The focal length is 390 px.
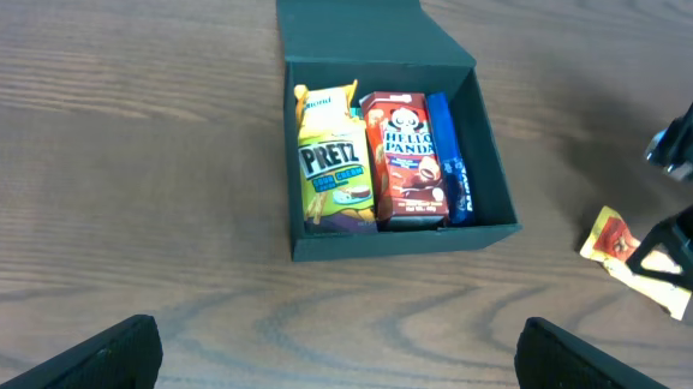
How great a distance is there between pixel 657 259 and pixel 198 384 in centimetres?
42.7

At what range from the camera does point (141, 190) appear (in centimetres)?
38.1

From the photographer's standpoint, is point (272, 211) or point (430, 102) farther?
point (430, 102)

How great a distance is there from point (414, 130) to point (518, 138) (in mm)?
164

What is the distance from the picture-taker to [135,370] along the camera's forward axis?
0.083m

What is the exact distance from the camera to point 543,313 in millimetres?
406

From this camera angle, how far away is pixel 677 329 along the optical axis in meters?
0.425

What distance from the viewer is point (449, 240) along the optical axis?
14.00 inches

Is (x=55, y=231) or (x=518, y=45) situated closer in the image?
(x=55, y=231)

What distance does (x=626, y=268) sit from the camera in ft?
1.384

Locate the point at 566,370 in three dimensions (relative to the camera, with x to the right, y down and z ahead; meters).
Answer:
(0.043, 0.034, 0.076)

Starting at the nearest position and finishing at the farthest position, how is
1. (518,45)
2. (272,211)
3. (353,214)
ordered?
1. (353,214)
2. (272,211)
3. (518,45)

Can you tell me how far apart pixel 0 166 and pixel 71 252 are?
11.8 centimetres

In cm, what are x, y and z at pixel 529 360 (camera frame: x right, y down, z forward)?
(4.2, 3.9, 9.1)

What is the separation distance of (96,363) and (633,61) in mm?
731

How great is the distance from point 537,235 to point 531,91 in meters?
0.204

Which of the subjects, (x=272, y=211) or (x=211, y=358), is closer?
(x=211, y=358)

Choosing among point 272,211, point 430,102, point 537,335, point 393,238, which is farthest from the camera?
point 430,102

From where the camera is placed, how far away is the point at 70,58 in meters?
0.425

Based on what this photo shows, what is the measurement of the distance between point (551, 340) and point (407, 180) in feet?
0.990

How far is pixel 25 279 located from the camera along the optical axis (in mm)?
333

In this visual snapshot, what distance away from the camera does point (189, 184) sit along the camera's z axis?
0.393 metres

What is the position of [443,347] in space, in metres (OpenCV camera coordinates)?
(0.093, 0.147, 0.375)
